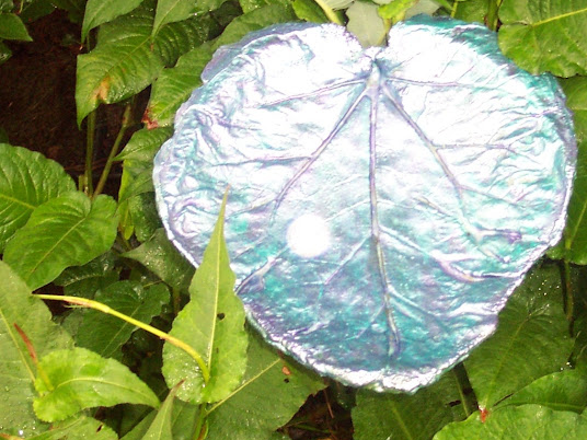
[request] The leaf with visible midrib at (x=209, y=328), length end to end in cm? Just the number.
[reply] 12.7
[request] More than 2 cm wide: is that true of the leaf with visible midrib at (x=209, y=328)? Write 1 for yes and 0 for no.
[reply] 1
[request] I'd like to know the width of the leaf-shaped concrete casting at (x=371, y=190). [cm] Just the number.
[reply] 25.3
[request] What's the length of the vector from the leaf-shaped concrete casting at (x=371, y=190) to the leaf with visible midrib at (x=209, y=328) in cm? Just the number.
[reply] 13.1
